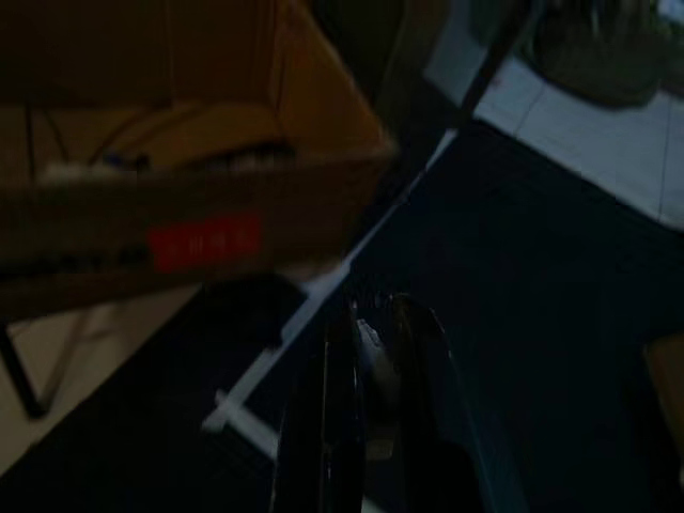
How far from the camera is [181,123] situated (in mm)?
565

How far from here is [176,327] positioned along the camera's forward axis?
0.787m

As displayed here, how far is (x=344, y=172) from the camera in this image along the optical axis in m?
0.379

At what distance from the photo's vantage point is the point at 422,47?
58.2 cm

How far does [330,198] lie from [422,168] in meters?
0.798

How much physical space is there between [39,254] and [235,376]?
0.488 m

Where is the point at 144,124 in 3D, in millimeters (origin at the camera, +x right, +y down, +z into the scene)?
(-252, -159, 550)

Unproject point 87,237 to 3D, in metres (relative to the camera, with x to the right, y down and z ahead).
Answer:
(-0.192, -0.009, 0.325)

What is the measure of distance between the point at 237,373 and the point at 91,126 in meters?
0.451

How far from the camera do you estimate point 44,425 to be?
659mm

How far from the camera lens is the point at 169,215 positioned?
1.112 feet

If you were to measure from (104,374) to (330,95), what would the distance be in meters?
0.595

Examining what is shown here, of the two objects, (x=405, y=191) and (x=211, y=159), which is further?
(x=405, y=191)

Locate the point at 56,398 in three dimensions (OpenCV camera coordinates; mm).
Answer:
(-453, 235, 683)

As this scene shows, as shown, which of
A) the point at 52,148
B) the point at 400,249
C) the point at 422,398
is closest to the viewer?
the point at 422,398

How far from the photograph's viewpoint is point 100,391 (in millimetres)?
700

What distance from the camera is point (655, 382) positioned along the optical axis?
0.881 meters

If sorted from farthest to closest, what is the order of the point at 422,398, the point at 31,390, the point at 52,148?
the point at 31,390
the point at 52,148
the point at 422,398

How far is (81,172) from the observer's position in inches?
19.26

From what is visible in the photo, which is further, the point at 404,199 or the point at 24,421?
the point at 404,199

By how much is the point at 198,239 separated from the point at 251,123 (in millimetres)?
271

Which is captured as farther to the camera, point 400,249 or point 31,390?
point 400,249

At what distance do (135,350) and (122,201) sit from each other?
530mm
